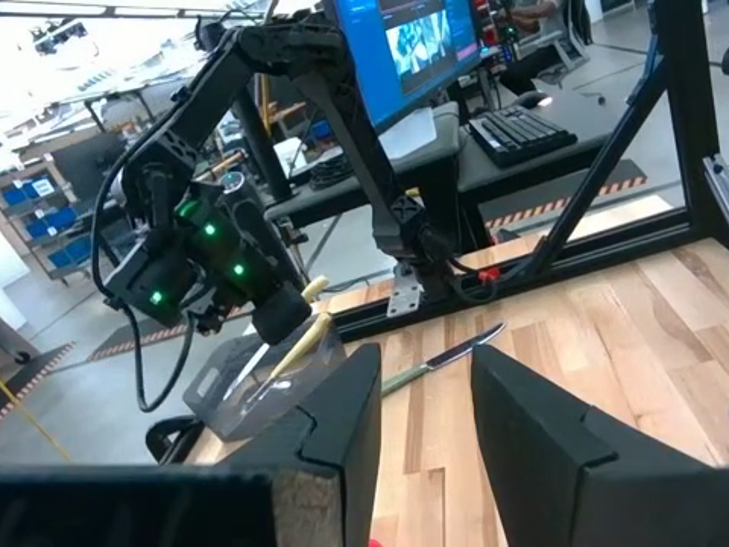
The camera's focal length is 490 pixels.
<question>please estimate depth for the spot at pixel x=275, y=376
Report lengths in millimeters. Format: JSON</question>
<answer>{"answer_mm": 633}</answer>
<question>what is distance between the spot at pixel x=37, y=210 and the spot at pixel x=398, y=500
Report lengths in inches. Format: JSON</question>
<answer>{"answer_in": 236.1}</answer>
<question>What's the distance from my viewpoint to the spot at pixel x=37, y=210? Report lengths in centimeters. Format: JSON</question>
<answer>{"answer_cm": 526.7}</answer>
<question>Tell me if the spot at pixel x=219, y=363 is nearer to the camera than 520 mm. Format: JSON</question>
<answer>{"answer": false}</answer>
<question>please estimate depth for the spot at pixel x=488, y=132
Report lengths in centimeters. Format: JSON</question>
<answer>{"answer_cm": 117.9}</answer>
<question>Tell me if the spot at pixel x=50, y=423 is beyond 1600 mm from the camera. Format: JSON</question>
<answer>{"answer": true}</answer>
